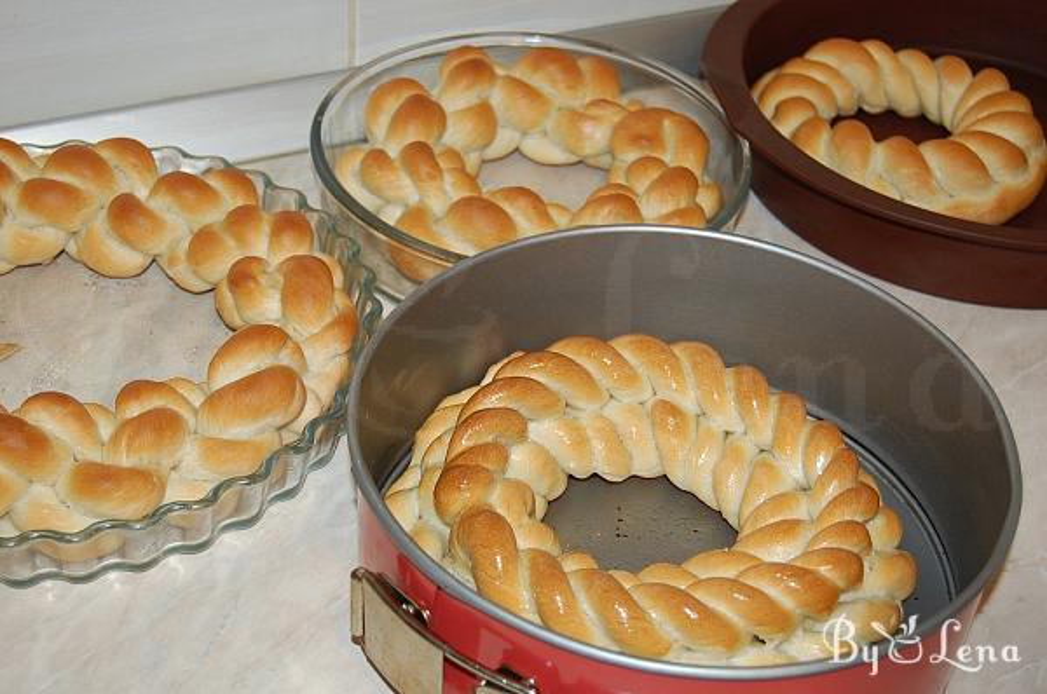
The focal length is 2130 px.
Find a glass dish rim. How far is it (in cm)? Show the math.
Position in the image: (505, 42)
Opposite edges: (309, 136), (718, 105)
Size in pixels = sqrt((718 - 309)**2 + (136 - 105)**2) = 410 px
Physical size ~ 19.5 cm
Distance from the camera = focal length * physical size / size in pixels = 2130 * 19.5 / 410 = 101.3 cm
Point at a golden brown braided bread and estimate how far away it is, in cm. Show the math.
Position in the image: (690, 445)
Opposite edges: (417, 440), (915, 571)
Size in pixels = sqrt((915 - 417)**2 + (571 - 440)**2) = 515 px
Physical size ~ 20.0 cm
Distance from the camera = focal length * physical size / size in pixels = 2130 * 20.0 / 515 = 82.7 cm
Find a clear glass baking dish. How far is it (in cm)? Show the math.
Position in the image: (501, 47)
Opposite edges: (313, 163), (718, 107)
Size in pixels = sqrt((718 - 313)**2 + (163 - 107)**2) = 409 px
Physical size ~ 19.3 cm
Distance from the camera = focal length * physical size / size in pixels = 2130 * 19.3 / 409 = 100.5 cm
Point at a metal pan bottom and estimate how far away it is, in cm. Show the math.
Position in the image: (695, 529)
Opposite edges: (381, 487), (941, 544)
Size in pixels = sqrt((941 - 381)**2 + (544 - 487)**2) = 563 px
Physical size ~ 22.8 cm
Distance from the camera = focal length * physical size / size in pixels = 2130 * 22.8 / 563 = 86.3 cm
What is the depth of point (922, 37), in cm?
115.0
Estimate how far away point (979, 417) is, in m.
0.839
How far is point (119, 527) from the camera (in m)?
0.796
